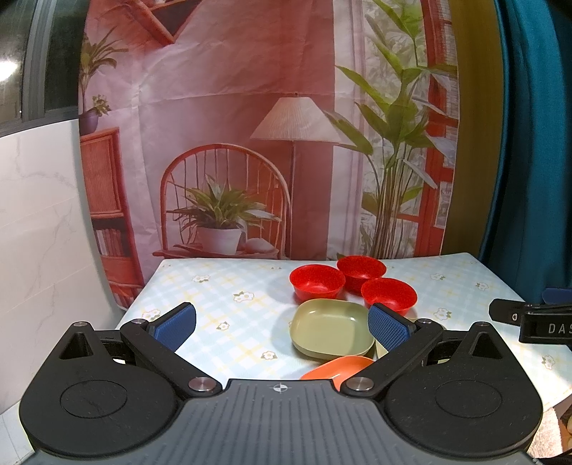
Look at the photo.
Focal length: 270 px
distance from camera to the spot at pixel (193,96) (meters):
0.58
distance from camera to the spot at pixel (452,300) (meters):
0.48
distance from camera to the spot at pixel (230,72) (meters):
0.56
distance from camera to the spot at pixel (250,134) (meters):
0.62
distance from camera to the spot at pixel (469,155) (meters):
0.59
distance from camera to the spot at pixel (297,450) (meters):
0.04
